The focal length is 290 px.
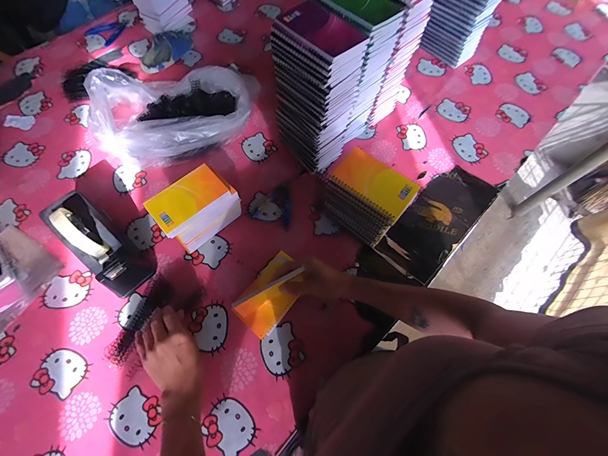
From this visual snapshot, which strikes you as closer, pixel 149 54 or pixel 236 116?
pixel 236 116

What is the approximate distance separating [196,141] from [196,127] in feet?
0.123

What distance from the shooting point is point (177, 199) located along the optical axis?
509mm

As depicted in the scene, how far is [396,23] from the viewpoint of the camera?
0.482 m

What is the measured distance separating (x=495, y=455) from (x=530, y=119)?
876 mm

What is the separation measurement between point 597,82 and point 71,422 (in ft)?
8.671

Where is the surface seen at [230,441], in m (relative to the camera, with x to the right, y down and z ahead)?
(-0.119, 0.343, 0.460)

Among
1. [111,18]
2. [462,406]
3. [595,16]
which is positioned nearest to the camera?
[462,406]

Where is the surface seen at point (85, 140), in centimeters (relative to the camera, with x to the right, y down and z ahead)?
(-54.5, -21.7, 71.2)

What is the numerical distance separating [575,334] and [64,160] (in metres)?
0.952

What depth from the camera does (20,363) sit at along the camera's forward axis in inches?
20.03

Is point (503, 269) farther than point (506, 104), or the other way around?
point (503, 269)

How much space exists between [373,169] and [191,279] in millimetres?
404

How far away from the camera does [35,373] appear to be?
499mm

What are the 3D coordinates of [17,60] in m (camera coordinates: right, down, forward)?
(-0.836, -0.489, 0.834)

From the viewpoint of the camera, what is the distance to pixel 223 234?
61.0 centimetres

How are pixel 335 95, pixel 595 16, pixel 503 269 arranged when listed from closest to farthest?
pixel 335 95 → pixel 595 16 → pixel 503 269

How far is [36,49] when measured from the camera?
84.7cm

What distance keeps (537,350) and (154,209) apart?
0.543 meters

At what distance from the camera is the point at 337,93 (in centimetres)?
49.4

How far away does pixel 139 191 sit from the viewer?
651mm

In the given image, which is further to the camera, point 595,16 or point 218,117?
point 595,16

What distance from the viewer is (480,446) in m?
0.193
